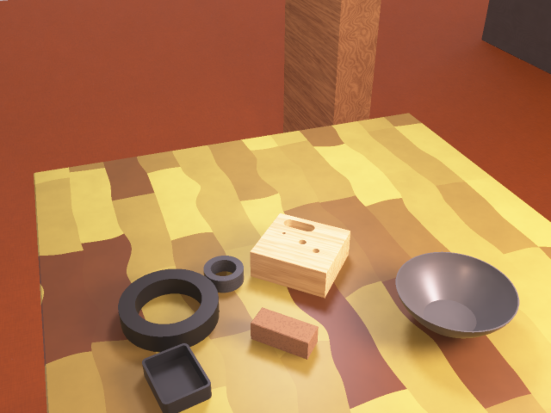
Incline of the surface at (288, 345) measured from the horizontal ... 90 deg
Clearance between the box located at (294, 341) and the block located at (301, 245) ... 7.0 centimetres
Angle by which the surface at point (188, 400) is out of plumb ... 1 deg
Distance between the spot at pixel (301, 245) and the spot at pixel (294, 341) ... 14.6 centimetres
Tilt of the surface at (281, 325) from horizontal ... 0 deg
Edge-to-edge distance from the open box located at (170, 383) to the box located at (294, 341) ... 7.0 centimetres
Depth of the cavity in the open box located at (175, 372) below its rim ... 1.6 centimetres
